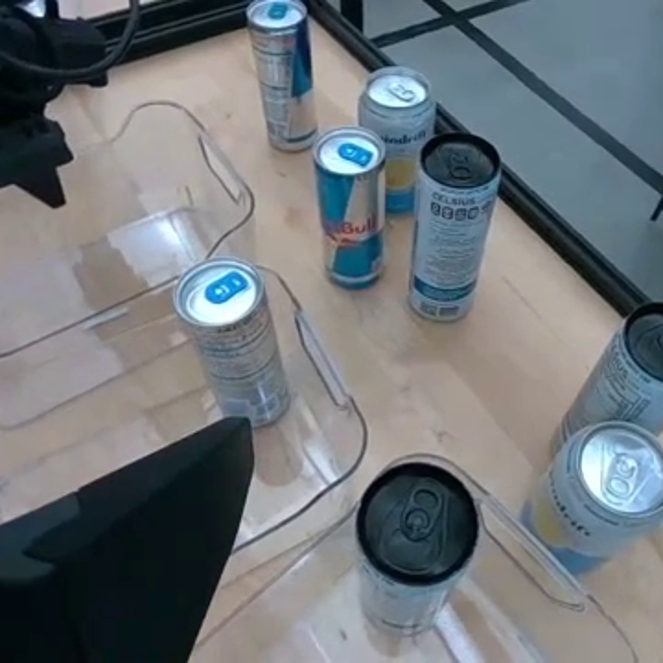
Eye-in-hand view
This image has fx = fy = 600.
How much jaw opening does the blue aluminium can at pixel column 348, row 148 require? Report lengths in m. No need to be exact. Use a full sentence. To grasp the blue aluminium can at pixel column 348, row 148, the gripper must open about 0.05 m.
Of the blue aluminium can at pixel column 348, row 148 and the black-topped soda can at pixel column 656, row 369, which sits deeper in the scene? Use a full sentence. Comparing how far the blue aluminium can at pixel column 348, row 148 and the black-topped soda can at pixel column 656, row 369 are from the camera, the farther is the blue aluminium can.
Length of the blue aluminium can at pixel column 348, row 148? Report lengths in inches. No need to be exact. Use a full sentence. The longest measurement of the blue aluminium can at pixel column 348, row 148 is around 5 in.
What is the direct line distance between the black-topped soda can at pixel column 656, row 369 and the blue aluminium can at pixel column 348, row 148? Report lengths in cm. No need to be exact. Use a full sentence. The Euclidean distance from the black-topped soda can at pixel column 656, row 369 to the blue aluminium can at pixel column 348, row 148 measures 26 cm.
